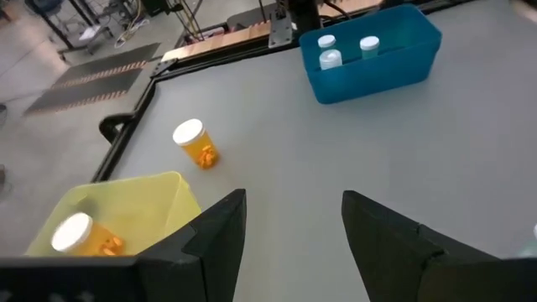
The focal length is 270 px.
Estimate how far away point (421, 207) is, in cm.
29.6
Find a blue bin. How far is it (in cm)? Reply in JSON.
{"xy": [368, 62], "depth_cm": 38.1}
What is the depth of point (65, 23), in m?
3.96
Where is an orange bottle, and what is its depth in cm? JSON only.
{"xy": [195, 143], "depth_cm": 39.1}
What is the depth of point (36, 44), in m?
4.48
